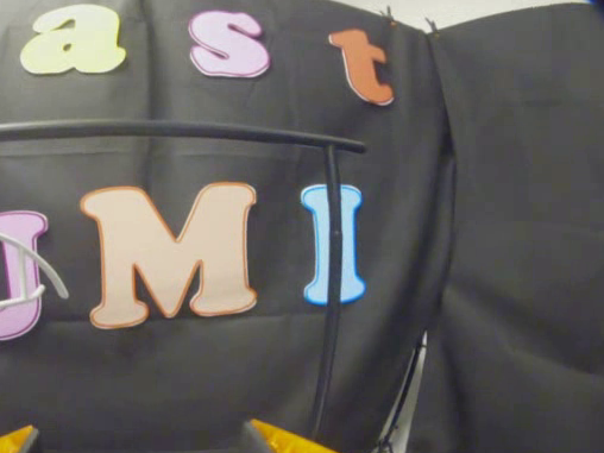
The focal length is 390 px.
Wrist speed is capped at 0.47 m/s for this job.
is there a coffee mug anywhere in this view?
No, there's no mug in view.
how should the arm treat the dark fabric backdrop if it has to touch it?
gently, avoid snagging or pulling it
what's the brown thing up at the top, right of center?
a lowercase letter t cutout
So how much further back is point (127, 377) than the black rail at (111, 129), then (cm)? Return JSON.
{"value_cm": 35.8}
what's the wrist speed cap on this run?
0.47 m/s
